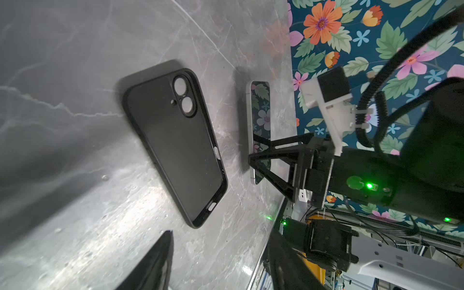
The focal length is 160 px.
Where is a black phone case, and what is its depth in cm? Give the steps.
Pixel: (176, 135)
Opposite edges: (153, 79), (212, 203)
Apparent span = sqrt((212 - 153)^2 + (203 - 79)^2) = 137 px
Real span ≈ 14.9 cm
Depth = focal length * real span / apparent span = 160 * 14.9 / 137 = 17.4 cm
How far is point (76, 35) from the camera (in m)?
0.099
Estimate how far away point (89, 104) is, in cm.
10.7
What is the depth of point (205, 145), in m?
0.196
